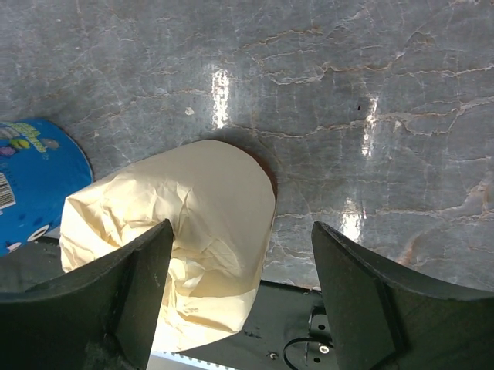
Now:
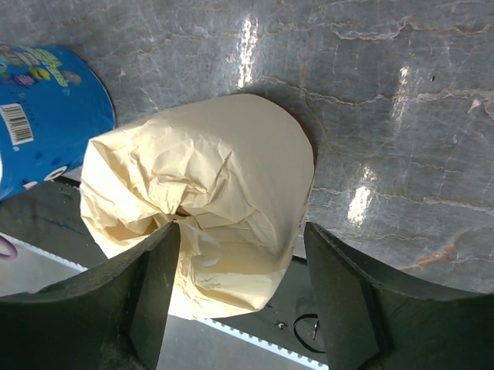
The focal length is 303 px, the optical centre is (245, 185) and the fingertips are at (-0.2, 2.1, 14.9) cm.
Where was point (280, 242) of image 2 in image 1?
[242, 265]
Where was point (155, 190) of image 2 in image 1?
[127, 235]
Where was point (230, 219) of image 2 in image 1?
[195, 250]
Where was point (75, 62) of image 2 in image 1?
[52, 130]
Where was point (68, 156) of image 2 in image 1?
[49, 216]
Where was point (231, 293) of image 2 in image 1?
[209, 317]
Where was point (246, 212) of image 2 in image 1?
[207, 242]
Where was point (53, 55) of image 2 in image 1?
[32, 127]
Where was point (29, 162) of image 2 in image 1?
[12, 224]
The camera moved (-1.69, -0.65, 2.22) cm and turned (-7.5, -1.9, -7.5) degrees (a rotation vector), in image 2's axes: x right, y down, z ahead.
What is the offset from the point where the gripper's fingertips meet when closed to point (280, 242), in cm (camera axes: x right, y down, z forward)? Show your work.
In image 1: (242, 265)
Lens distortion: small
With the camera's turn undone = (242, 265) rotated by (7.5, 1.9, 7.5) degrees = (244, 223)
Parallax in x = 244 − 280 = -36 px
Pixels from centre = 244 − 245 = -1 px
Depth = (focal length × move right − pixels from centre × move ahead) ÷ parallax = (303 × (-1.69) − (-1) × 2.22) ÷ (-36) = (-512.07 − (-2.22)) ÷ (-36) = -509.85 ÷ (-36) = 14.2 cm
Right of the camera = (x − centre x) × depth ÷ focal length = (280 − 245) × 14.2 ÷ 303 = 1.6 cm
Down from the camera = (y − centre y) × depth ÷ focal length = (242 − 185) × 14.2 ÷ 303 = 2.7 cm
Offset = (right, down, depth) − fingertips = (1.6, 2.7, 14.2) − (-0.2, 2.1, 14.9) = (1.8, 0.6, -0.7) cm
Is that point where the fingertips would close? yes
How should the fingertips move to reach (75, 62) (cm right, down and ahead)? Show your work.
In image 1: (52, 130)
Lens distortion: small
With the camera's turn undone = (52, 130) rotated by (7.5, 1.9, 7.5) degrees = (70, 65)
Parallax in x = 70 − 75 = -5 px, too small to triangulate
Depth by eye ≈ 24.8 cm
Right of the camera ≈ -14.2 cm
Down from the camera ≈ -10.3 cm
Offset = (right, down, depth) − fingertips = (-14.2, -10.3, 24.8) − (-0.2, 2.1, 14.9) = (-14.0, -12.4, 9.9) cm
Is that point where the fingertips would close? no
